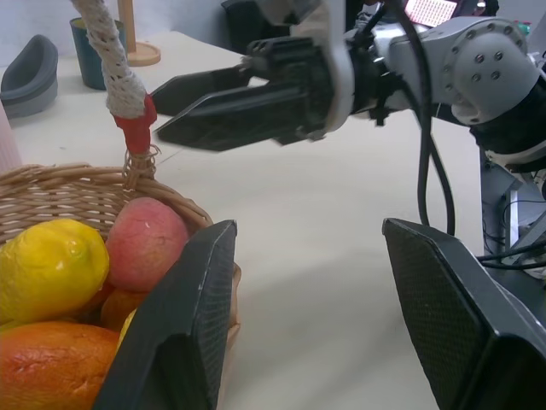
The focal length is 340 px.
**Question:** The spot at (493,91) to the spot at (361,84), how far?
(1) 2.1 in (2) 3.5 in
**Answer:** (2)

**Question:** Measure the straight-line distance from the spot at (422,98) to the spot at (207,295).
(1) 7.6 in (2) 3.6 in
**Answer:** (1)

**Question:** Estimate how far from the lens the spot at (508,26) is.
(1) 7.6 in (2) 19.1 in (3) 12.1 in
**Answer:** (1)

**Question:** Is the gap between the camera and the spot at (124,243) smaller than 20 in?
(1) No (2) Yes
**Answer:** (2)

**Question:** Tell me the distance between the camera and the spot at (207,295).
(1) 14.0 in (2) 8.0 in (3) 4.6 in (4) 2.6 in
**Answer:** (4)

**Question:** Out of the spot at (321,111) and the spot at (422,98), which one is the farther away?
(1) the spot at (321,111) (2) the spot at (422,98)
**Answer:** (2)

**Question:** Tell me how far into the scene the spot at (361,84) sits, measured from the camera.
(1) 7.4 in (2) 4.8 in
**Answer:** (1)

**Question:** Tell me the distance from the viewpoint to the spot at (493,91).
(1) 8.1 in (2) 11.8 in
**Answer:** (1)

